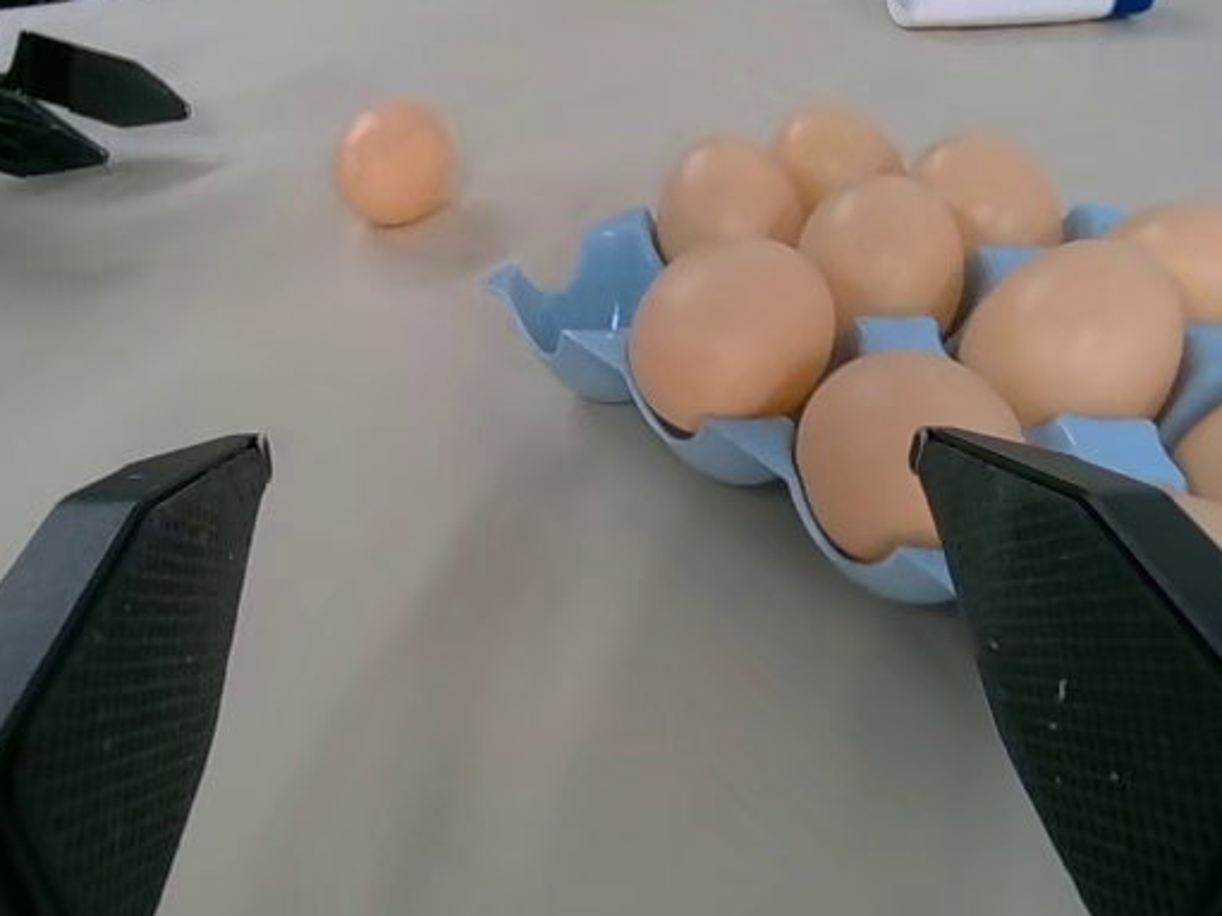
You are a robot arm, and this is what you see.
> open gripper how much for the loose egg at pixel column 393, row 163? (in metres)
0.042 meters
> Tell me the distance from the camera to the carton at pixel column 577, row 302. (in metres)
0.259 meters
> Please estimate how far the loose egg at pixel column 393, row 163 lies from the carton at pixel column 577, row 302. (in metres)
0.103 meters
